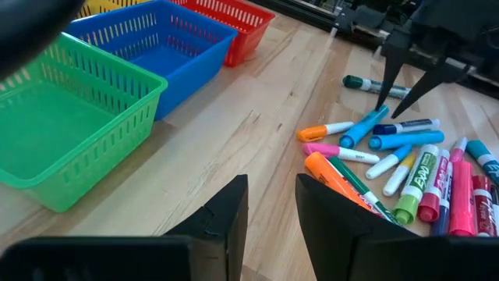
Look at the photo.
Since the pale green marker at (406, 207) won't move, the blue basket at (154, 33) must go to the right in the image to meet it.
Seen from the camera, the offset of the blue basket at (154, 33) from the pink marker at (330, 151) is 20.4 centimeters left, 14.8 centimeters up and 6.6 centimeters forward.
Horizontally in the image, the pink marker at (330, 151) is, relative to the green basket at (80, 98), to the right.
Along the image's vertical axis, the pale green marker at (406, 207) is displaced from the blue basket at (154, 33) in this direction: down.
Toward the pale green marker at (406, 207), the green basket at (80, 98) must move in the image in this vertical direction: down.
